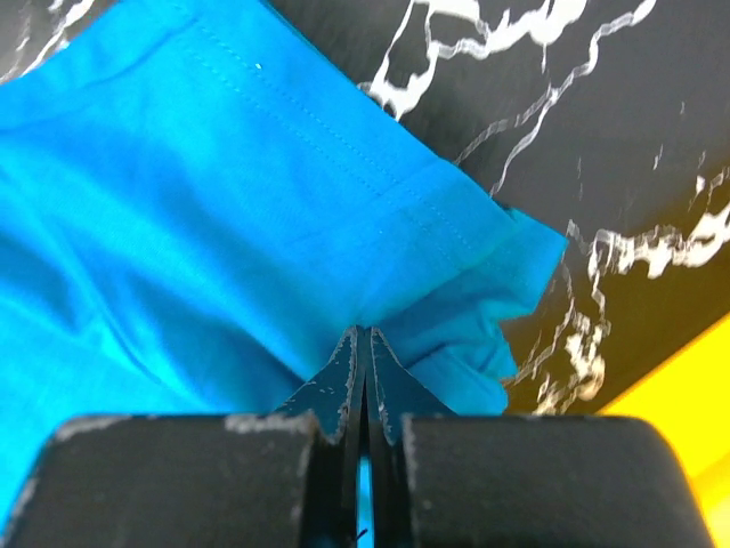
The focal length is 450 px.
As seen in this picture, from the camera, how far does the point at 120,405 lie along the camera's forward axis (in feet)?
0.460

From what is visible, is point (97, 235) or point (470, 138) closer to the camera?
point (97, 235)

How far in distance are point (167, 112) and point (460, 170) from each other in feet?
0.293

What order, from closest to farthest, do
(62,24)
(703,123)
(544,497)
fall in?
(544,497) < (62,24) < (703,123)

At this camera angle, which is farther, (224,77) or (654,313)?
(654,313)

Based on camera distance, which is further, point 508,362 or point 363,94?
point 508,362

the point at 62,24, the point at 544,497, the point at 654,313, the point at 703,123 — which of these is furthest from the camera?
the point at 654,313

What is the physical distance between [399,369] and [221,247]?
2.56 inches

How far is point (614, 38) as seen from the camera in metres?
0.142

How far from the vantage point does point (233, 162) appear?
0.127m

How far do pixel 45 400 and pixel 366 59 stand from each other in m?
0.142

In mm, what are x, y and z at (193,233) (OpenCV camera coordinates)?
(-50, -13, 128)

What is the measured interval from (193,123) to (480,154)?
0.088 m

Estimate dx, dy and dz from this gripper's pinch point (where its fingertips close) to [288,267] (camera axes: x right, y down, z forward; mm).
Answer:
(-23, -23, -11)

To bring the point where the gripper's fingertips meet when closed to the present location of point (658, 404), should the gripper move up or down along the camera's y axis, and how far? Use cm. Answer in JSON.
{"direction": "down", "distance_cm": 3.1}

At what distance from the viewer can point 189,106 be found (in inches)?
4.74

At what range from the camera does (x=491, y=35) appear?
135 millimetres

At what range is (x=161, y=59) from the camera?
0.116 meters

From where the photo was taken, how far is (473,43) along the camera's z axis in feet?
0.443

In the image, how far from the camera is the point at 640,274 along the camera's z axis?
0.173 m

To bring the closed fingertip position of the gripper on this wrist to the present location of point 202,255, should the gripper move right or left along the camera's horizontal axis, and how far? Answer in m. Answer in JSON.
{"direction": "left", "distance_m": 0.047}

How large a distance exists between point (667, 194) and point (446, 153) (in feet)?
0.290

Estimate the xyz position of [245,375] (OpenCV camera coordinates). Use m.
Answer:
(-0.040, 0.031, 0.143)

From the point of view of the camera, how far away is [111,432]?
0.108 ft

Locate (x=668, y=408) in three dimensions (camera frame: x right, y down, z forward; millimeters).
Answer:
(120, 52, 177)

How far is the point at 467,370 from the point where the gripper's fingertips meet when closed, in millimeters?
41

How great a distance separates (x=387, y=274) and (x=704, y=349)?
0.141 m
